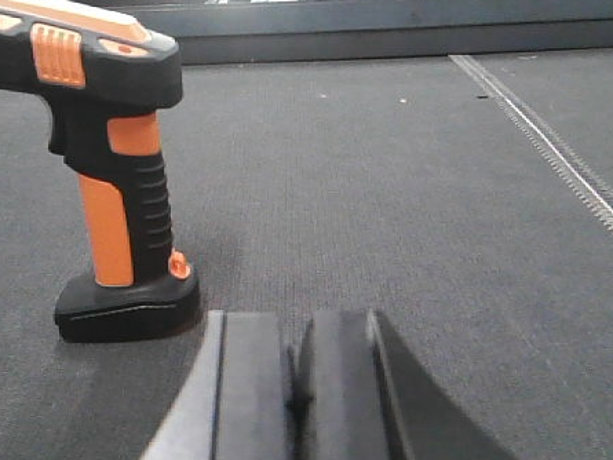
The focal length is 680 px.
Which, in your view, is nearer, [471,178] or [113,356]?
[113,356]

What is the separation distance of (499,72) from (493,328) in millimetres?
556

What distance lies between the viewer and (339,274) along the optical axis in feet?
1.402

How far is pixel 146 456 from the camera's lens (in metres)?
0.082

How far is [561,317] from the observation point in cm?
38.4

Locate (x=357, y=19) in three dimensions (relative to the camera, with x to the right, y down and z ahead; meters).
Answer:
(0.069, -0.289, 0.921)

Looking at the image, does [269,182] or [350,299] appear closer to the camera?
[350,299]

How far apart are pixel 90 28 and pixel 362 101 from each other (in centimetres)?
48.7

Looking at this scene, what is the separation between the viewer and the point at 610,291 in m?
0.406

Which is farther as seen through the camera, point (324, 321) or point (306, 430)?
point (324, 321)

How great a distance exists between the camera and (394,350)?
0.105 m

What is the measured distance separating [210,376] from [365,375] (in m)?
0.023

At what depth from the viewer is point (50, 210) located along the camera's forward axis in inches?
20.57

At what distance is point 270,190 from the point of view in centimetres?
54.8

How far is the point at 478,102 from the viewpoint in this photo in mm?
746

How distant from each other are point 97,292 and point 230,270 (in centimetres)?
9.0

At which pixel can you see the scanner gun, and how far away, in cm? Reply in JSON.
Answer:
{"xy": [104, 159], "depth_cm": 33.9}

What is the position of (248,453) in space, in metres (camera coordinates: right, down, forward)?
(-0.007, 0.027, 0.084)
